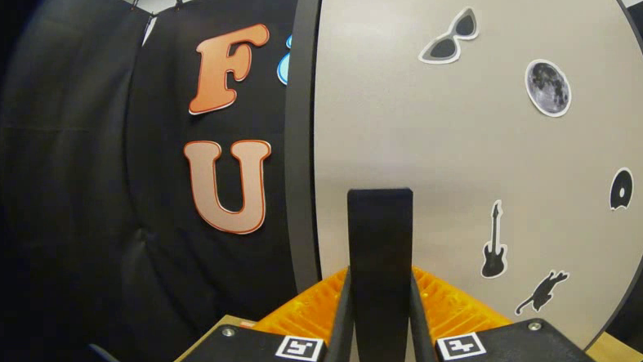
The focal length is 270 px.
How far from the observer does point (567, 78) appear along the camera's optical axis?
0.122 meters

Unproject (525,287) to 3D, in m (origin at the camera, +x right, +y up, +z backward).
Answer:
(0.149, -0.101, -0.147)

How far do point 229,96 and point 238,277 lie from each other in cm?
60.7

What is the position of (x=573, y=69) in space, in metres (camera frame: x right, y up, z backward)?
(0.191, 0.097, -0.119)

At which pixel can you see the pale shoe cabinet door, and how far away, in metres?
(467, 139), 0.146 metres

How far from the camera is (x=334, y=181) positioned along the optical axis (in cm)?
15.7

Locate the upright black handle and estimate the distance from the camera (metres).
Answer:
(379, 262), 0.127 metres

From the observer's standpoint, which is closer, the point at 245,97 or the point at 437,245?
the point at 437,245

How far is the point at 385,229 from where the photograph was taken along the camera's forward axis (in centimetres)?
12.5

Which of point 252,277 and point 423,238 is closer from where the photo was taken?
point 423,238

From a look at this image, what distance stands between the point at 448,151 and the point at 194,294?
0.998 metres

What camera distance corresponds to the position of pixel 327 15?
0.143m

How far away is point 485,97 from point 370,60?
0.080 metres

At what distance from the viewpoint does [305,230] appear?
0.162 metres

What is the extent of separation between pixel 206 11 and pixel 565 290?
1.157m

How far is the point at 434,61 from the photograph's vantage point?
0.141 meters

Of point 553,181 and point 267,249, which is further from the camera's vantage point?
point 267,249

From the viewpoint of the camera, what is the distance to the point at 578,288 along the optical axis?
0.451 feet

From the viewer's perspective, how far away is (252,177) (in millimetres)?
703
